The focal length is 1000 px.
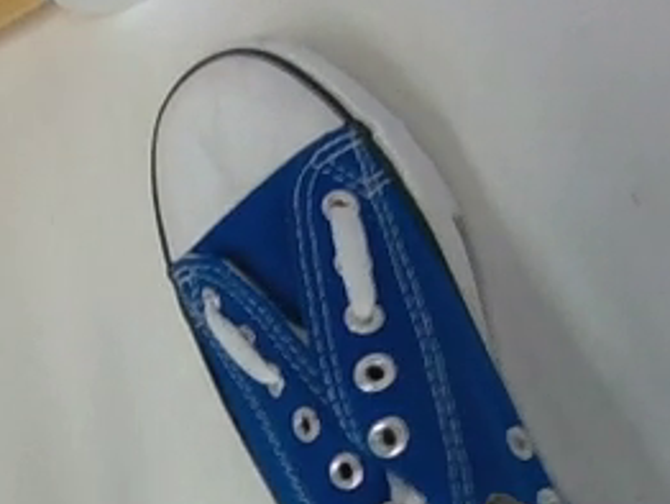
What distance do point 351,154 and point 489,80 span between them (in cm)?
5.2

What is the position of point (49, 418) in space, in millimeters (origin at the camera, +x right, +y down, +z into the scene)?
(-108, 62, 366)

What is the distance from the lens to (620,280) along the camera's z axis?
0.275m

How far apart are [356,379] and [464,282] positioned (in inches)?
1.91

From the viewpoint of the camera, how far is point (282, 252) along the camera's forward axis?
27.2cm

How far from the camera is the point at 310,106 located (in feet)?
0.959

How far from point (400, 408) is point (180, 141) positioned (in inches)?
5.02

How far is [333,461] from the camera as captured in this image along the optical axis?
0.249 m

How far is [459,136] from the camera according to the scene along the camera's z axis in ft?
0.987

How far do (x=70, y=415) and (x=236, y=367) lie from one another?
0.117 metres

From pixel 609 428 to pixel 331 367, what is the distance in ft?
0.257

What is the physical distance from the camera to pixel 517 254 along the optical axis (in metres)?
0.289

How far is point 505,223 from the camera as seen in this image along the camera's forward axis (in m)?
0.292

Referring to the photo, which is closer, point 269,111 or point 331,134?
point 331,134

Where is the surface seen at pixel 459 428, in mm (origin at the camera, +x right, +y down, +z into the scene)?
(29, 41, 234)

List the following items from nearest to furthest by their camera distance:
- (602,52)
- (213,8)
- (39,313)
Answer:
(602,52) < (213,8) < (39,313)

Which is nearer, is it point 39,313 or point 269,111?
point 269,111

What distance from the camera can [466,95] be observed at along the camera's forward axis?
30.2 cm

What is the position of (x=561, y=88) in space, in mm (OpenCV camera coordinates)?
(61, -43, 289)

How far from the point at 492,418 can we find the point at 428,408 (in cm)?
1.5

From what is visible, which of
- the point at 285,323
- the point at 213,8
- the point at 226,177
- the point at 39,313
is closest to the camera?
the point at 285,323

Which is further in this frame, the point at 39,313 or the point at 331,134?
the point at 39,313

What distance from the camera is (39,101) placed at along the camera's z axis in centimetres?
38.4
